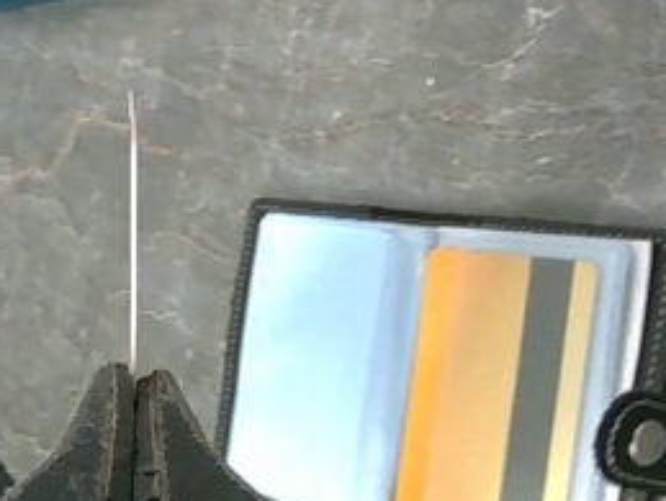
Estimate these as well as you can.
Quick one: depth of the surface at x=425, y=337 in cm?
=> roughly 30.5 centimeters
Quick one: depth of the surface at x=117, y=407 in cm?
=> roughly 12.2 centimeters
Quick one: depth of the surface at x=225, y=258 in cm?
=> roughly 38.6 centimeters
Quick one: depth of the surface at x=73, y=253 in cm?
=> roughly 45.8 centimeters
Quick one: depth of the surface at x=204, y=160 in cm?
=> roughly 40.0 centimeters
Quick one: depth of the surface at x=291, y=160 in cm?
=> roughly 36.7 centimeters
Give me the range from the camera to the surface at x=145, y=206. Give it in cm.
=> roughly 42.4 centimeters
